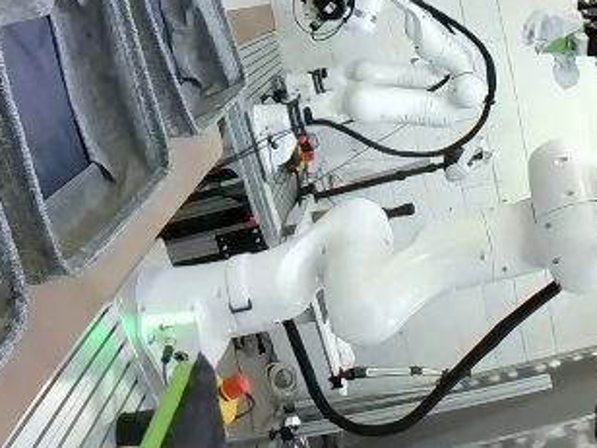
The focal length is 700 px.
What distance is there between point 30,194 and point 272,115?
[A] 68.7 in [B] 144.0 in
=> A
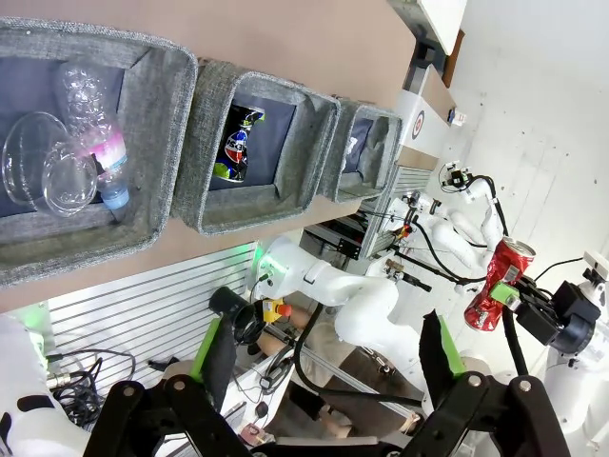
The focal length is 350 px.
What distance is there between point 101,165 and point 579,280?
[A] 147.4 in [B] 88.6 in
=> A
